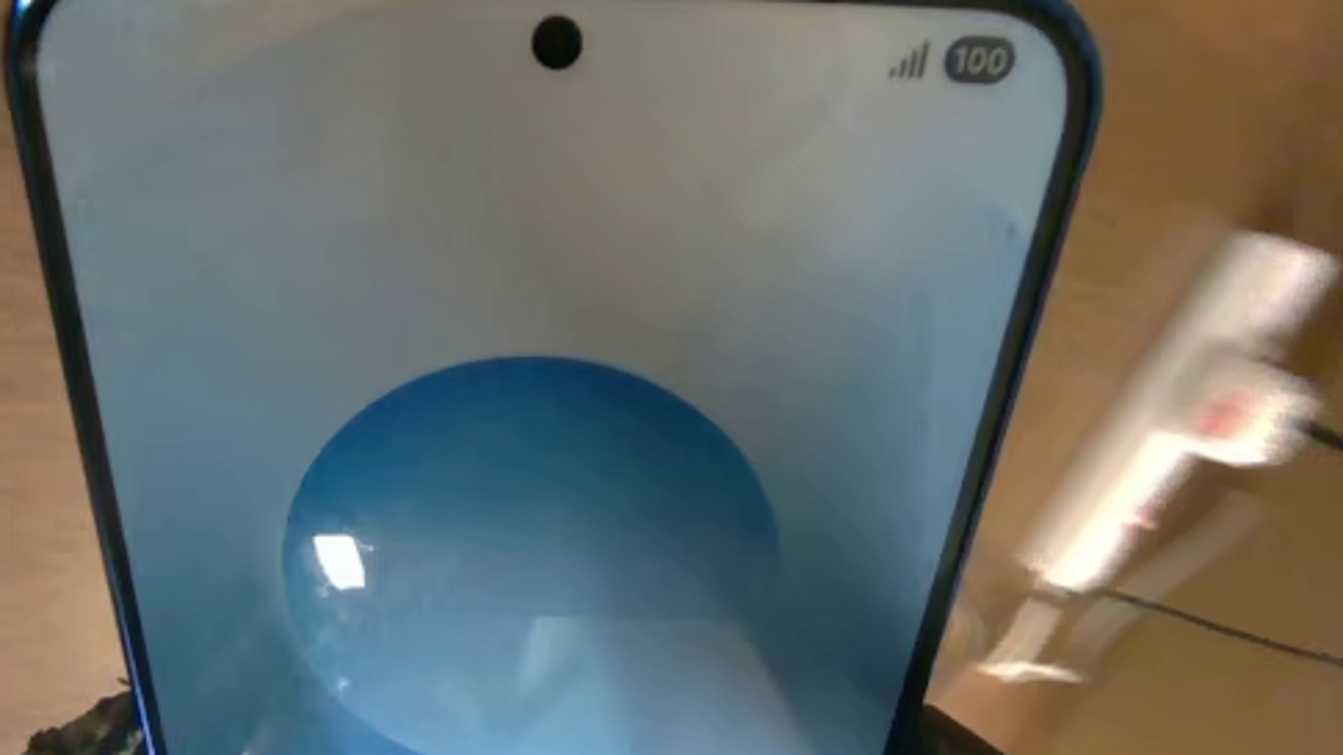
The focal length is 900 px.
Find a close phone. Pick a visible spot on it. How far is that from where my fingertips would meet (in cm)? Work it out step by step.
Where the fingertips would meet: pixel (534, 751), depth ≈ 9.5 cm
Close phone: pixel (551, 241), depth ≈ 7.0 cm
Forward = object depth − fingertip depth = 7.0 − 9.5 = -2.5 cm
Right of the fingertips ≈ 0.2 cm
Down from the fingertips ≈ -4.9 cm
Total distance = √(forward² + right² + down²) = √((-2.5)² + 0.2² + (-4.9)²) = 5.5 cm
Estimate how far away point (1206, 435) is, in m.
0.440
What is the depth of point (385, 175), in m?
0.068
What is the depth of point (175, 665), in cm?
8.6
